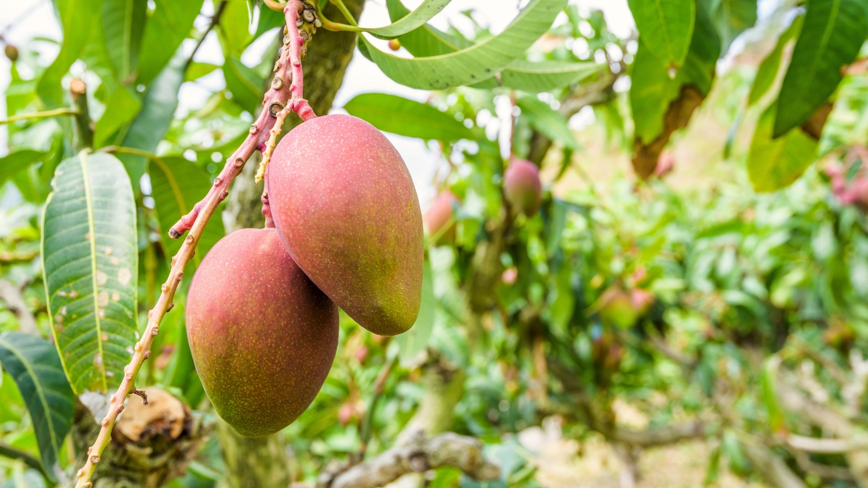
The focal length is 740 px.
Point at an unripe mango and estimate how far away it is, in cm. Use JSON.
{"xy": [351, 218], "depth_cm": 34.1}
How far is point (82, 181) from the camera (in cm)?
46.5
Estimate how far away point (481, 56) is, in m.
0.418
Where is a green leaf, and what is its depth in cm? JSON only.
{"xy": [92, 268], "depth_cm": 43.2}
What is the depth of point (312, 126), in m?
0.360
